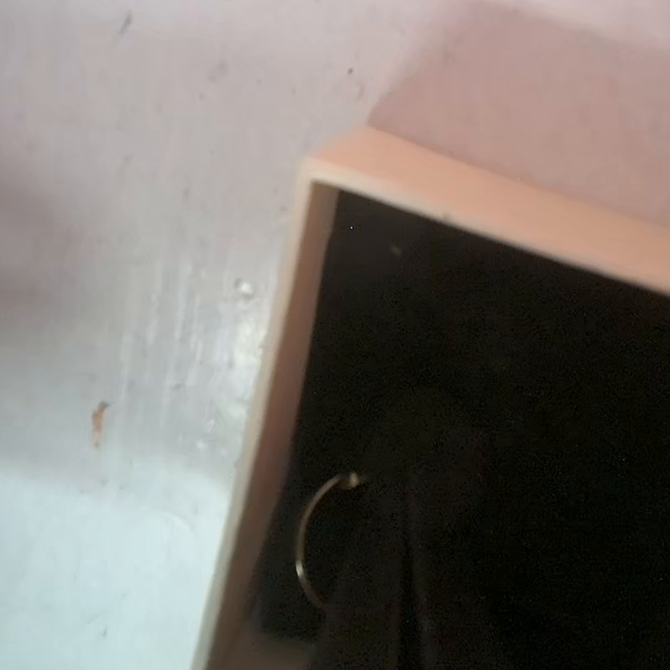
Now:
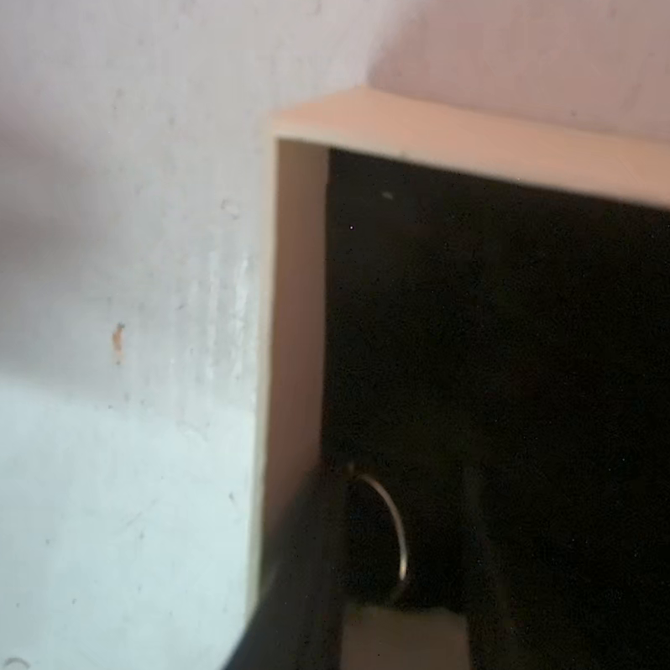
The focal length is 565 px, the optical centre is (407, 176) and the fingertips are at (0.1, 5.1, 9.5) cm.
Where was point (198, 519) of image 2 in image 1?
[174, 613]
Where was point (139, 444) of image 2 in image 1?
[113, 533]
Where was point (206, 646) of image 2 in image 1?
out of view
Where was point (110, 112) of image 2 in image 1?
[115, 178]
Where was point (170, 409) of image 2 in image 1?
[155, 496]
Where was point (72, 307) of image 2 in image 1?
[46, 382]
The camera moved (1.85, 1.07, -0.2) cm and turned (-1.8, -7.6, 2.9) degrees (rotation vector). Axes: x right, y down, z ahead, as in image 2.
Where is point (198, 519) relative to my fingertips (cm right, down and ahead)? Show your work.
Same point in image 1: (174, 613)
Lens distortion: small
Corrected for the turn = (174, 613) rotated by (1.8, 7.6, -2.9) degrees = (282, 577)
Parallax in x = 282 - 198 = 84 px
Pixels from centre = 282 - 407 = -125 px
Depth = (focal length * move right - pixels from centre * move ahead) / parallax = (565 * 1.85 - (-125) * (-0.2)) / 84 = (1045.25 - 25) / 84 = 1020.25 / 84 = 12.1 cm
Right of the camera: about -4.5 cm
Down from the camera: about 6.9 cm
Offset = (right, down, depth) - fingertips = (-4.5, 6.9, 12.1) - (0.1, 5.1, 9.5) = (-4.6, 1.8, 2.6) cm
Between the fingers? no
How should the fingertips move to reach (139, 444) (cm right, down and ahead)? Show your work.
Same point in image 1: (113, 533)
Lens distortion: small
Corrected for the turn = (113, 533) rotated by (1.8, 7.6, -2.9) degrees = (223, 502)
Parallax in x = 223 - 139 = 84 px
Pixels from centre = 223 - 407 = -184 px
Depth = (focal length * move right - pixels from centre * move ahead) / parallax = (565 * 1.85 - (-184) * (-0.2)) / 84 = (1045.25 - 36.8) / 84 = 1008.45 / 84 = 12.0 cm
Right of the camera: about -5.7 cm
Down from the camera: about 5.3 cm
Offset = (right, down, depth) - fingertips = (-5.7, 5.3, 12.0) - (0.1, 5.1, 9.5) = (-5.8, 0.2, 2.5) cm
Between the fingers? no
